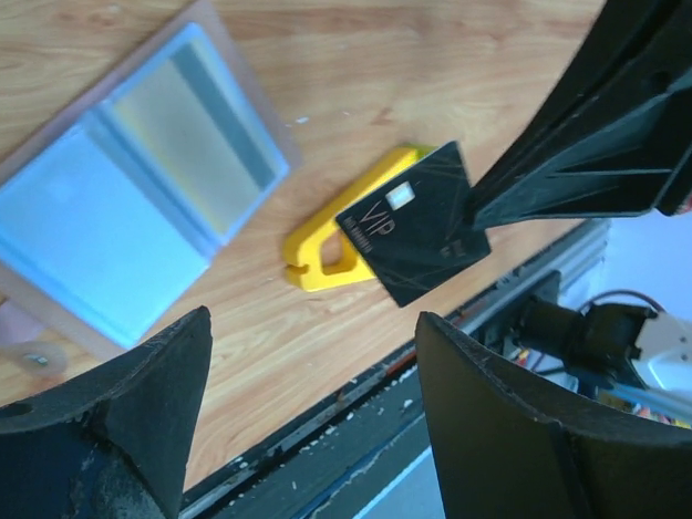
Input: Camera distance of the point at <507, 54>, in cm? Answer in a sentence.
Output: In this image, the depth of the point at <507, 54> is roughly 43.9 cm.
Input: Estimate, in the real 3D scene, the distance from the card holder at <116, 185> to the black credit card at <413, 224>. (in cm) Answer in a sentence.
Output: The distance from the card holder at <116, 185> to the black credit card at <413, 224> is 13.2 cm.
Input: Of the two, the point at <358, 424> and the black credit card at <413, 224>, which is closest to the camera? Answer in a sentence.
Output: Of the point at <358, 424> and the black credit card at <413, 224>, the shallower in depth is the black credit card at <413, 224>.
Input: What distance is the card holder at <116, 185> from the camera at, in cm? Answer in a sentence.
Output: The estimated depth of the card holder at <116, 185> from the camera is 20.9 cm.
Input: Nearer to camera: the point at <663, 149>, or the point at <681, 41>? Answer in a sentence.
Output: In the comparison between the point at <663, 149> and the point at <681, 41>, the closer to the camera is the point at <681, 41>.
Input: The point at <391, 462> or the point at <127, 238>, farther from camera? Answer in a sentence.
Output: Depth comparison of the point at <391, 462> and the point at <127, 238>: the farther is the point at <391, 462>.
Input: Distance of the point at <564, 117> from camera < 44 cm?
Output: Yes.
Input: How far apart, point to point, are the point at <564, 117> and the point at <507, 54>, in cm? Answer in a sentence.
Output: The point at <507, 54> lies at a distance from the point at <564, 117> of about 28.9 cm.
